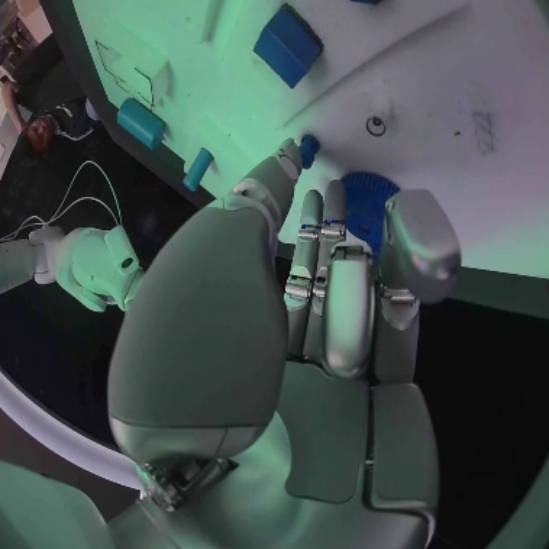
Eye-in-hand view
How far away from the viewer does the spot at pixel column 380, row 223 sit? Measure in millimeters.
126 mm
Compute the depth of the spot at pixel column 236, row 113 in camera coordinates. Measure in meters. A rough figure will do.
0.13 m
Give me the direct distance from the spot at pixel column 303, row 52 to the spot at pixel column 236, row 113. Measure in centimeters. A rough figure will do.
9 cm
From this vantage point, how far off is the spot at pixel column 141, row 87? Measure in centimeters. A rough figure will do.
11 cm
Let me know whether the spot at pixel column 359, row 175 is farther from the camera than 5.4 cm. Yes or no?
Yes
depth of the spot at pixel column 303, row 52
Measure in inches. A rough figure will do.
2 in
